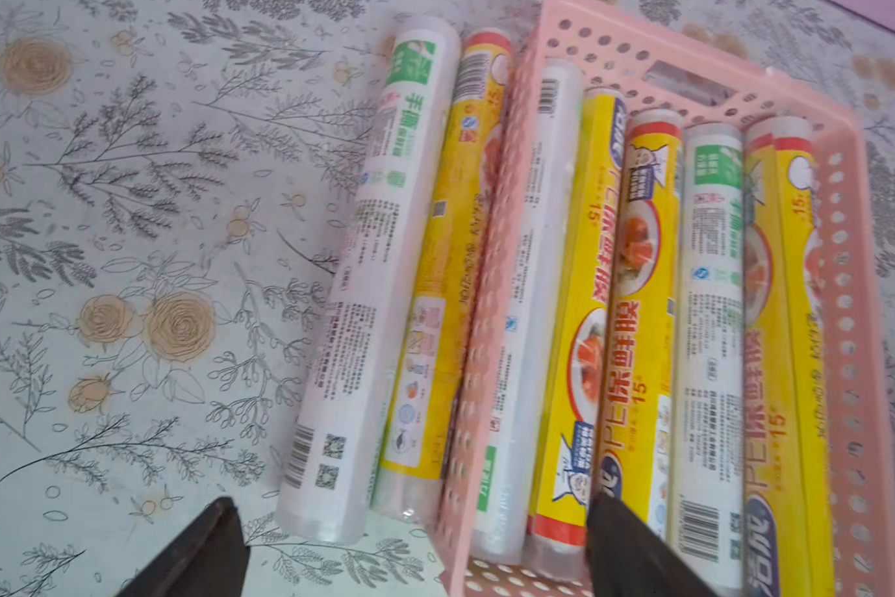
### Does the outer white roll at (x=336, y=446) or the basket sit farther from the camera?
The basket.

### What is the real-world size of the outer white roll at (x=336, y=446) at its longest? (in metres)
About 0.296 meters.

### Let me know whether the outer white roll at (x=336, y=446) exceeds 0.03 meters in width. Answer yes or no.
Yes.

